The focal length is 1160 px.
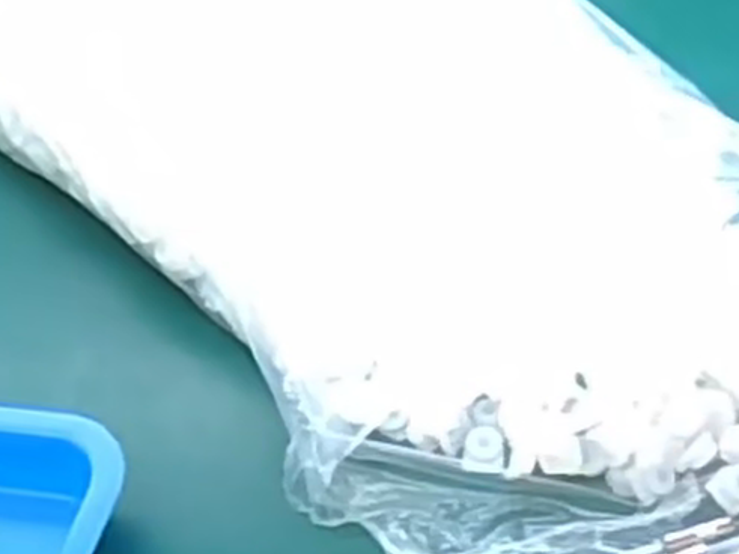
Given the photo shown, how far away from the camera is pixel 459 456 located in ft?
1.507

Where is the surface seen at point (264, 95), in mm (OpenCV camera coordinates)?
(-49, -86, 572)

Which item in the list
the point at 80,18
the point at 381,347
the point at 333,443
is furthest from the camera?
the point at 80,18

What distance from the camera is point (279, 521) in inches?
17.48

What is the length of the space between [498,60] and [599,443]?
0.210 metres

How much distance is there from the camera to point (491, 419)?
1.523ft

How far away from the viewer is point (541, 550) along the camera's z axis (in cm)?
42.4

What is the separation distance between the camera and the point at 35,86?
587 mm

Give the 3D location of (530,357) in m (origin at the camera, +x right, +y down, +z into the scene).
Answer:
(0.068, 0.034, 0.484)

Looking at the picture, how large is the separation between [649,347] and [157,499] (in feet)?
0.682

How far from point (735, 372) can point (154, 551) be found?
238mm

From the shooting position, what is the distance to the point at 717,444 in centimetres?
43.5

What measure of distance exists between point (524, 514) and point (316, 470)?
0.267 feet

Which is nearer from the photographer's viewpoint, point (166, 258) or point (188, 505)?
point (188, 505)

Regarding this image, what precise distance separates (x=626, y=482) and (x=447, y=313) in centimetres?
11.3

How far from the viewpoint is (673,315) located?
488mm

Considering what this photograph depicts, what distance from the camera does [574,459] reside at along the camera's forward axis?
44.1cm

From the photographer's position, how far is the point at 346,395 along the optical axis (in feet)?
1.576

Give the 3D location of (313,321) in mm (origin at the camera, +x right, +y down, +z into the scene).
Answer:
(-23, 20, 508)

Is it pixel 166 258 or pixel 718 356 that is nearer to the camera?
pixel 718 356

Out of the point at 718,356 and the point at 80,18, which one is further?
the point at 80,18

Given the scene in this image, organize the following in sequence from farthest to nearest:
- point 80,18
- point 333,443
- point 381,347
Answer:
1. point 80,18
2. point 381,347
3. point 333,443

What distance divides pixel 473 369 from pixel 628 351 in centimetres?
6.5
